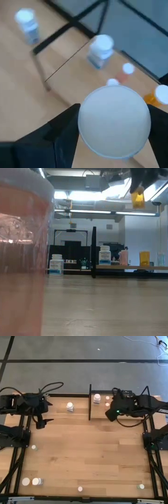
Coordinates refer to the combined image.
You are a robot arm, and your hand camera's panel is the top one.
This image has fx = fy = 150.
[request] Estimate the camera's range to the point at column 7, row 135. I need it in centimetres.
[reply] 35.9 cm
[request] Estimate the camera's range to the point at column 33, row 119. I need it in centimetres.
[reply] 37.6 cm
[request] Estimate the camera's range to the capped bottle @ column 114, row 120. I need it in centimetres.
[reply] 8.8 cm
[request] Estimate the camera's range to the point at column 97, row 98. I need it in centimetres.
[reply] 9.4 cm
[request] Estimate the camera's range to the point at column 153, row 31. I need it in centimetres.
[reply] 157.7 cm
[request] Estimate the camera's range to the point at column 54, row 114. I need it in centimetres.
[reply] 38.4 cm
